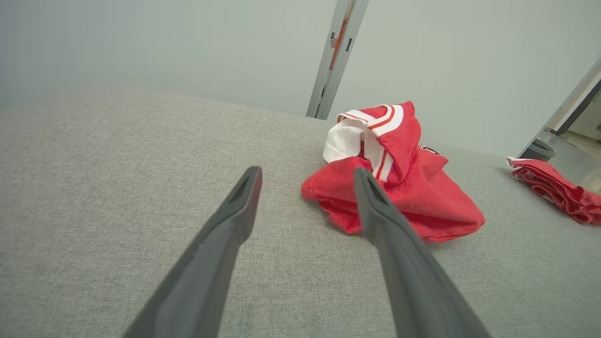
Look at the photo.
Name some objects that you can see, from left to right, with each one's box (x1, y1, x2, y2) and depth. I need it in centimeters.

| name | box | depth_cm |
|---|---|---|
| red and white cloth | [301, 101, 485, 242] | 20.4 |
| gray trash bin | [520, 138, 556, 161] | 102.3 |

